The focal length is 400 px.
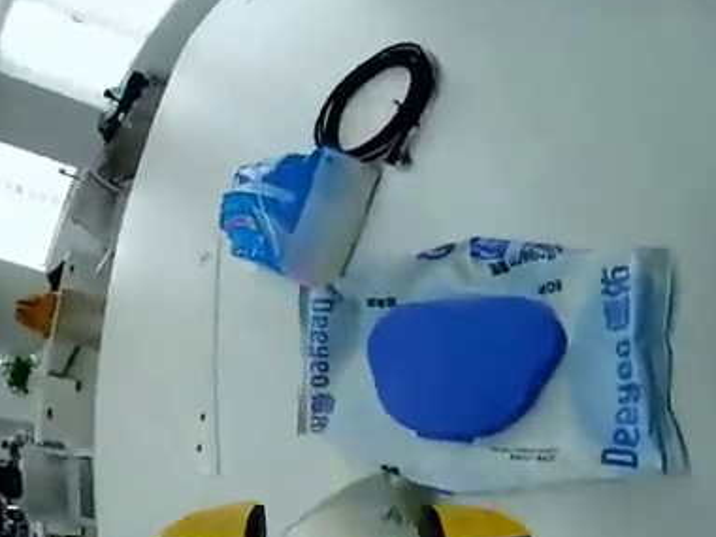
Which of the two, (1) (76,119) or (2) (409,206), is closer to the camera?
(2) (409,206)

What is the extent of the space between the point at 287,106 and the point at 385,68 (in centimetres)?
17.1

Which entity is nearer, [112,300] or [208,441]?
[208,441]

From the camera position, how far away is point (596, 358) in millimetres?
152

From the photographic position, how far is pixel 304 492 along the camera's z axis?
0.846 feet

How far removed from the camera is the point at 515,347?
0.178 m

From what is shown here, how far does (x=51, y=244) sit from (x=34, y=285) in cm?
93.0

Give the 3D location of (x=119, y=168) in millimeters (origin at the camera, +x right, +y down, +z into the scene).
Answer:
(-1593, -727, 2311)

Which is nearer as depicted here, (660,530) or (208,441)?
(660,530)

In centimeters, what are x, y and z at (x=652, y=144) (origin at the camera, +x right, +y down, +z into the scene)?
(16.1, -7.5, 16.9)

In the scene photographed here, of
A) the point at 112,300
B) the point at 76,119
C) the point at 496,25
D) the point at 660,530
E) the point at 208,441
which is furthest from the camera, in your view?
the point at 76,119

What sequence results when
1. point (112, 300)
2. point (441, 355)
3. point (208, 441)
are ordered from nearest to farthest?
point (441, 355), point (208, 441), point (112, 300)

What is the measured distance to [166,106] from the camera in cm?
122.7

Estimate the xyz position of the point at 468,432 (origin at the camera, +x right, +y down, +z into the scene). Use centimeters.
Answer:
(5.3, 7.7, 17.4)

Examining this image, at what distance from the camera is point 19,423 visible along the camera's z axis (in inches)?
146.44

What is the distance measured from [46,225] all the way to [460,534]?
4.543 metres

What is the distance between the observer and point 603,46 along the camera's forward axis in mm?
203

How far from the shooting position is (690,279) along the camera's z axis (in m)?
0.140

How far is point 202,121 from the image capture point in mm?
756

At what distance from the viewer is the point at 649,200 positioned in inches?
6.48

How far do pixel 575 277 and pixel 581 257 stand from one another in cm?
1.1

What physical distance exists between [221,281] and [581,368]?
38.7cm

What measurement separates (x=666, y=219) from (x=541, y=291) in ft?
0.259
